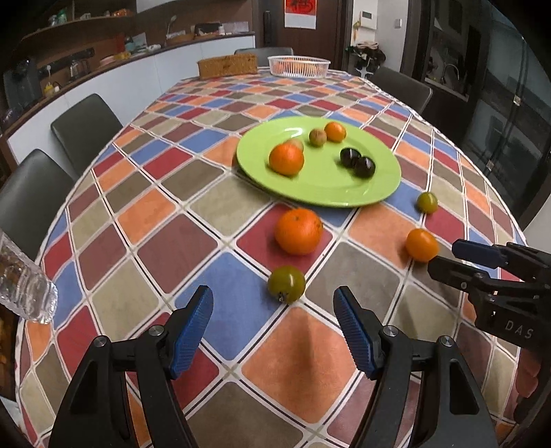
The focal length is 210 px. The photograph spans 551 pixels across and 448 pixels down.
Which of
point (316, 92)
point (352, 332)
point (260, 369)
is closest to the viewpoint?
point (352, 332)

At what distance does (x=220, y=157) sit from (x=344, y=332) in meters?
0.27

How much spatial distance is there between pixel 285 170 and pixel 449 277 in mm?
189

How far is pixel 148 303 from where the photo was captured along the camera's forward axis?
153mm

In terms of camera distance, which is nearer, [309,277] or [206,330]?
[206,330]

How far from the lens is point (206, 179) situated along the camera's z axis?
9.77 inches

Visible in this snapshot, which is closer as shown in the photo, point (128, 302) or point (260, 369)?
point (260, 369)

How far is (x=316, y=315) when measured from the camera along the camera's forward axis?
149 mm

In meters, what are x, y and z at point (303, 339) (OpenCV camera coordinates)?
(0.022, 0.076, 0.139)

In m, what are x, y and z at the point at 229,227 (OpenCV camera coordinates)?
(-0.042, -0.006, 0.201)

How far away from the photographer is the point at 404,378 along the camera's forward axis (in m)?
0.05

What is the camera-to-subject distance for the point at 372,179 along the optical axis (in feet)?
0.76

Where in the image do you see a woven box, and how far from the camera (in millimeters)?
(227,67), 668 millimeters

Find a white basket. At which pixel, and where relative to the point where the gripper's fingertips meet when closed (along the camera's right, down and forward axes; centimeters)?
(298,65), offset (9.8, -67.9, 48.6)

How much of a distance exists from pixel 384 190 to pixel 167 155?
1.033 ft

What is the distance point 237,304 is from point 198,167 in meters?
0.20

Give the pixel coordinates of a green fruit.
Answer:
(286, 284)

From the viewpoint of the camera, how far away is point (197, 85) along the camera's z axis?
632mm

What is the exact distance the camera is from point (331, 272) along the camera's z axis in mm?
172

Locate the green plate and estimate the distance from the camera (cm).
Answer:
(320,192), 20.8 cm

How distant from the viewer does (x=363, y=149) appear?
277 millimetres
